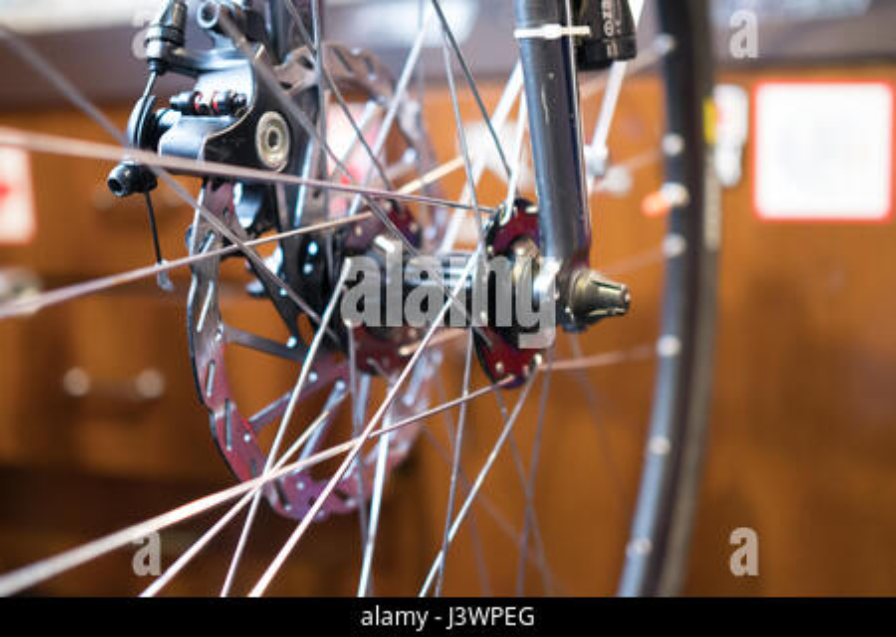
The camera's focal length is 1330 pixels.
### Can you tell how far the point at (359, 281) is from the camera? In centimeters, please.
46.1 cm

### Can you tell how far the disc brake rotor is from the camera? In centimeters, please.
45.5 cm

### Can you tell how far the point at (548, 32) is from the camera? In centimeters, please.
43.9 cm

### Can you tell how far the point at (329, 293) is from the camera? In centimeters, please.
45.8 cm

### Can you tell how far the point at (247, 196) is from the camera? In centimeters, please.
44.2 cm

